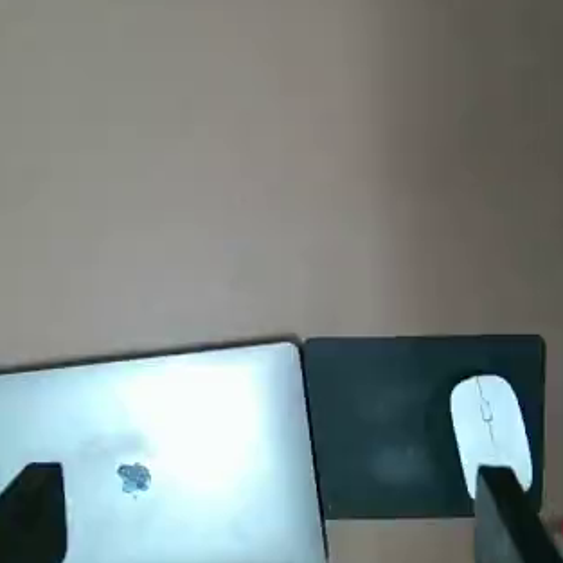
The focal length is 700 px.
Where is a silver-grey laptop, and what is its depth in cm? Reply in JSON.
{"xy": [184, 454], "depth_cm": 59.9}
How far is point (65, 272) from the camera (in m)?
0.59
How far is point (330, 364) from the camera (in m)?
0.60
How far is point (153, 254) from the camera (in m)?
0.59
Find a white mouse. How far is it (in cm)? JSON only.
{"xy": [482, 402], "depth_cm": 57.9}
